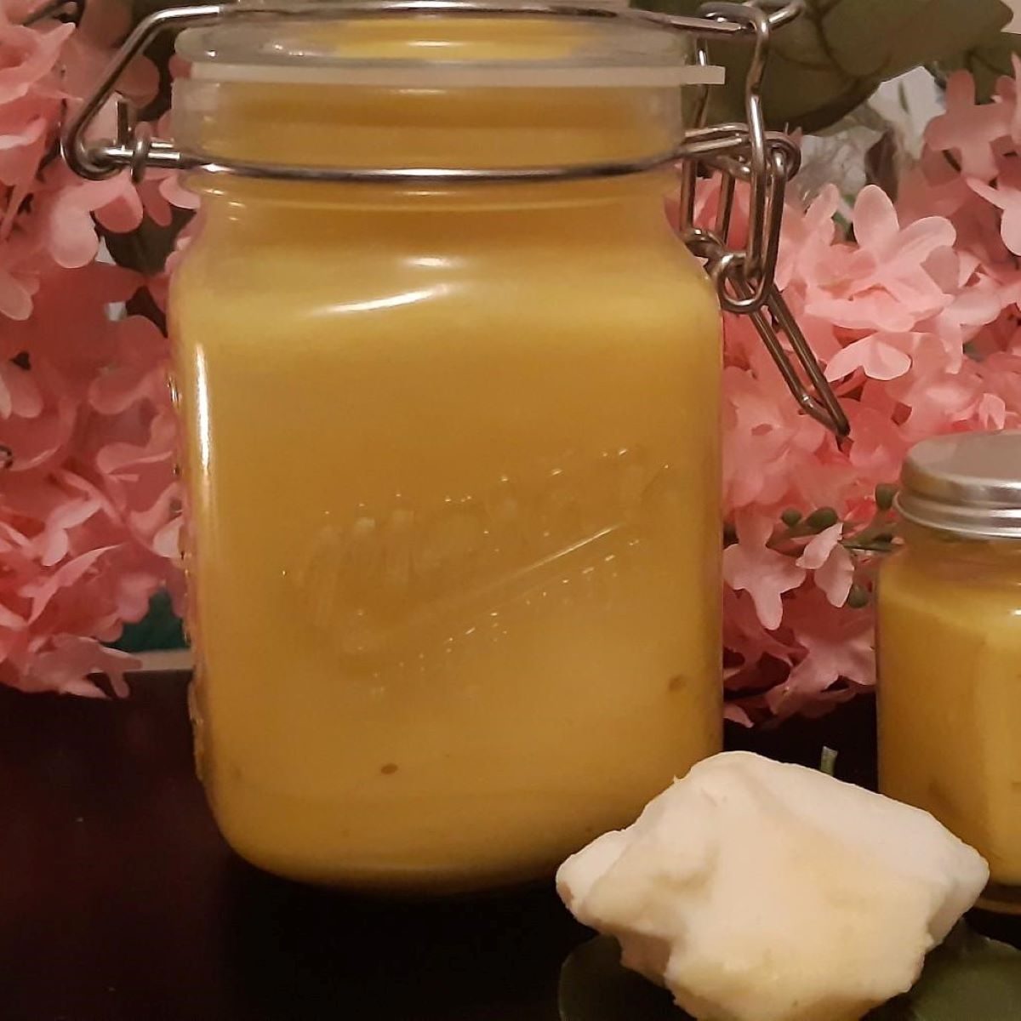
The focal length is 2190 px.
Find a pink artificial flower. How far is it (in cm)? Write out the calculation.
Position in the image: (881, 270)
Edge pixels: (834, 322), (930, 216)
Span in the image = √((930 − 834)² + (322 − 216)²) = 143 px
Physical span ≈ 2.8 cm
Distance = focal length × physical span ÷ span in the image = 2190 × 2.8 ÷ 143 = 42.9 cm
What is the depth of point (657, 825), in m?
0.338
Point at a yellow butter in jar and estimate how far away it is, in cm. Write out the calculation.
Position in the image: (446, 447)
Edge pixels: (434, 19), (453, 888)
Span in the image = √((453 − 434)² + (888 − 19)²) = 869 px
Physical span ≈ 14.6 cm
Distance = focal length × physical span ÷ span in the image = 2190 × 14.6 ÷ 869 = 36.8 cm
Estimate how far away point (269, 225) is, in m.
0.368
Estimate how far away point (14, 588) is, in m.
0.464
